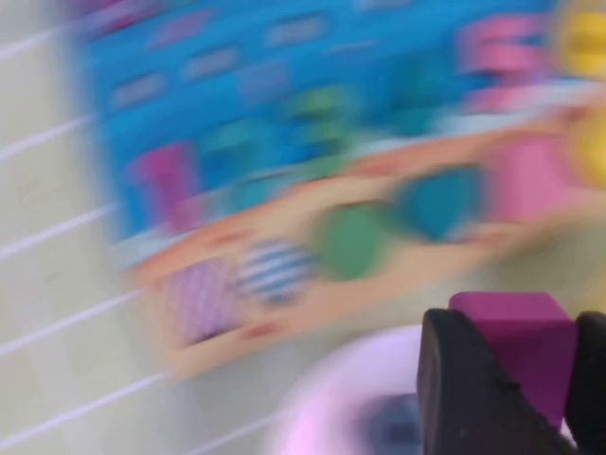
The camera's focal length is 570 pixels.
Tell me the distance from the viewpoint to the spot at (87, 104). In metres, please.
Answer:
0.253 metres
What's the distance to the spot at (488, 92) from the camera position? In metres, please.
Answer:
0.248 metres
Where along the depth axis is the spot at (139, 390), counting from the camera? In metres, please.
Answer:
0.264 metres
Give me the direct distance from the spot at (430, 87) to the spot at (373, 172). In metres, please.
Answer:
0.043 metres
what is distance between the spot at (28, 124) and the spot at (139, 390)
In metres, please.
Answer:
0.129 metres
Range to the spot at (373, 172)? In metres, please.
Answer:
0.252 metres
